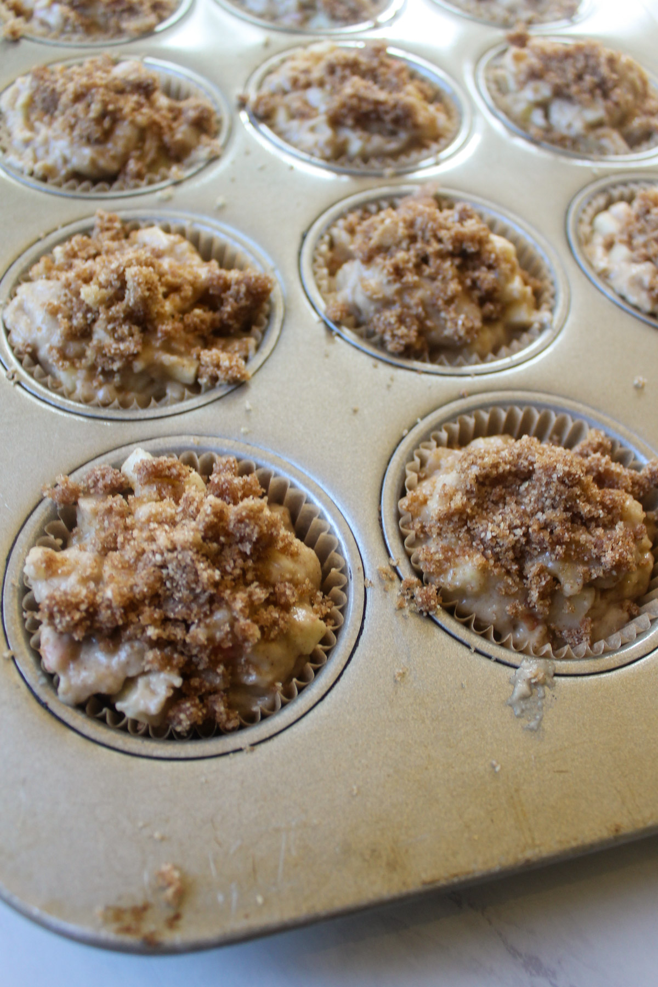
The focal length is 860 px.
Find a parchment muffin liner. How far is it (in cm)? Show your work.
Location: (304, 532)
Edges: (46, 677), (336, 547)
Size in pixels = sqrt((336 - 46)**2 + (677 - 547)**2) = 318 px
Actual size ~ 6.3 cm
Distance from the camera = focal length * actual size / size in pixels = 860 * 6.3 / 318 = 17.0 cm
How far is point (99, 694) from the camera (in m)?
0.155
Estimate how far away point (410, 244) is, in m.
0.211
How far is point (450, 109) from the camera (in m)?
0.266
